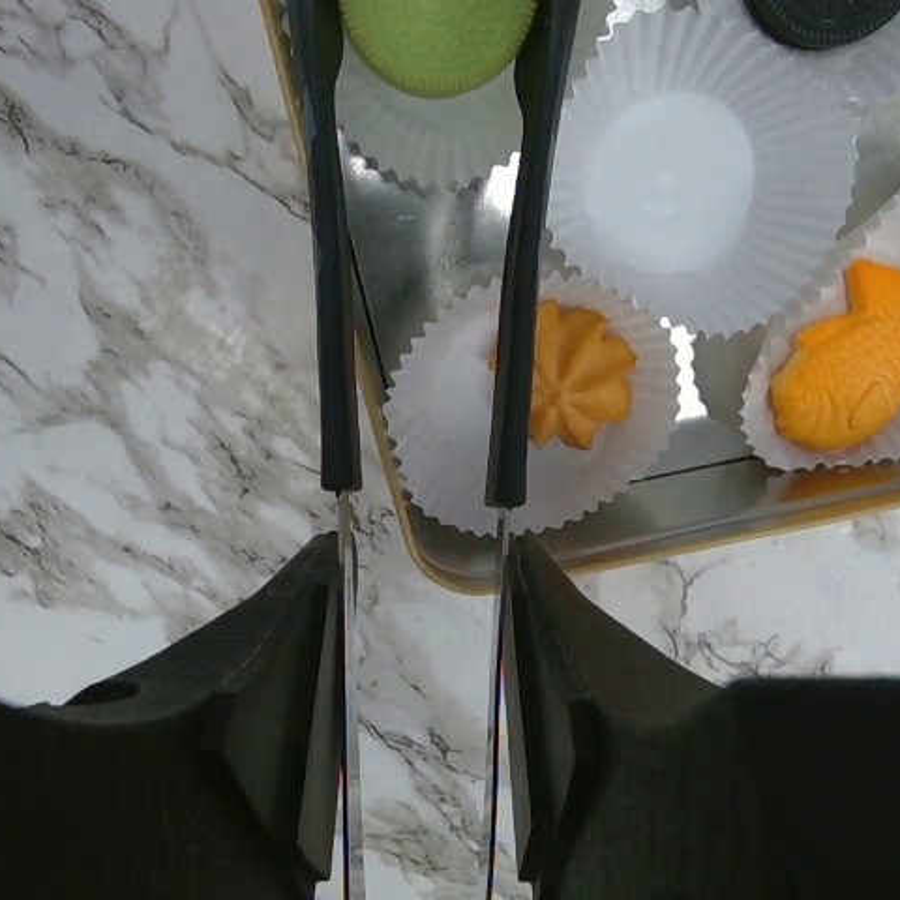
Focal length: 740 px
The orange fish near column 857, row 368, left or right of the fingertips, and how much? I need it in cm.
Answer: Right: 12.2 cm
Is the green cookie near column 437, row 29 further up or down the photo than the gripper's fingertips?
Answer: Up
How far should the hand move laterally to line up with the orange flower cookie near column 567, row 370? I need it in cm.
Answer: Right: 3.7 cm
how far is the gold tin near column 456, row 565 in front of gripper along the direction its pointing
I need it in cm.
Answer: Approximately 2.6 cm
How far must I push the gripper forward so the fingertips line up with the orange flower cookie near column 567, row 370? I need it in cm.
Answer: Approximately 7.3 cm
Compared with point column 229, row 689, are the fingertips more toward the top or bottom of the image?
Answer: Top
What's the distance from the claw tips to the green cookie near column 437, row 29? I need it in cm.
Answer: Approximately 9.6 cm
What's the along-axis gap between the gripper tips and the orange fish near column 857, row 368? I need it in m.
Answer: Approximately 0.075 m
